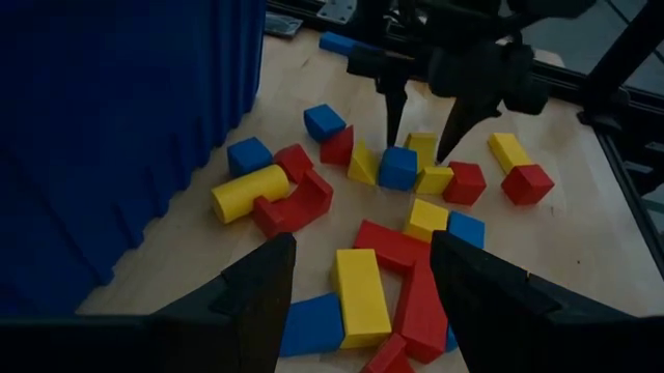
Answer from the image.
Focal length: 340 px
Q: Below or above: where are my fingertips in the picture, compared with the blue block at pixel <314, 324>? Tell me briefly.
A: In the picture, the fingertips are above the blue block at pixel <314, 324>.
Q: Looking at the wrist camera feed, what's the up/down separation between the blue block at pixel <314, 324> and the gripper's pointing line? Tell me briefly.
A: Roughly 10 centimeters down.
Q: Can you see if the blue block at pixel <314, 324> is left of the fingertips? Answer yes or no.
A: yes
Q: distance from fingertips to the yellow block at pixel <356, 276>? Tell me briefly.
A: About 13 centimeters straight-line.
